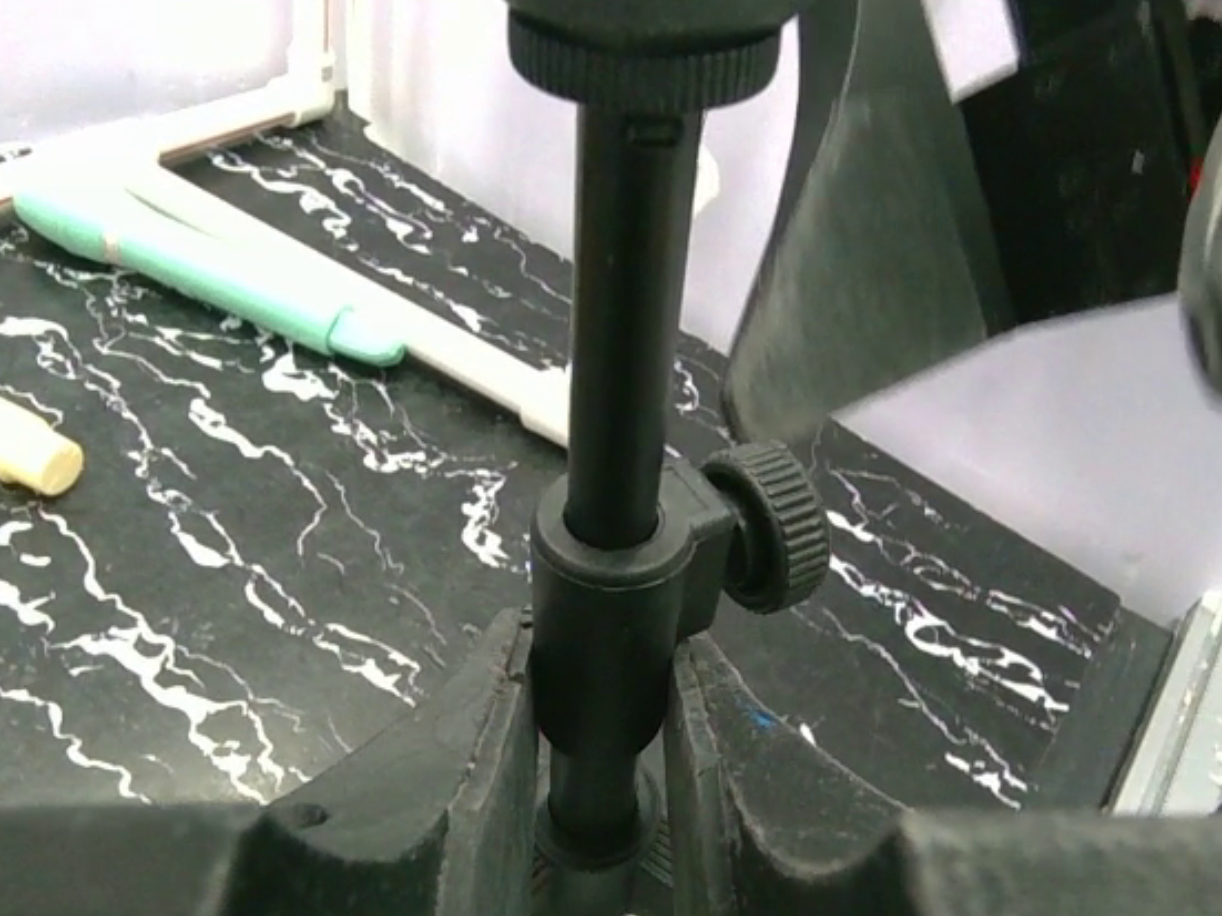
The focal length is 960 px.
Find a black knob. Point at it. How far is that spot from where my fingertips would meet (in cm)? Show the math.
Where the fingertips would meet: at (603, 640), depth ≈ 14.9 cm
Black knob: at (777, 555), depth ≈ 12.8 cm
Forward = object depth - fingertip depth = 12.8 - 14.9 = -2.1 cm
Right of the fingertips ≈ 2.3 cm
Down from the fingertips ≈ -1.4 cm
Straight-line distance = √(forward² + right² + down²) = √((-2.1)² + 2.3² + (-1.4)²) = 3.4 cm
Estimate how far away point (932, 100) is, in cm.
18.1
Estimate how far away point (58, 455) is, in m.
0.412
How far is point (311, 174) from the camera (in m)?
0.680
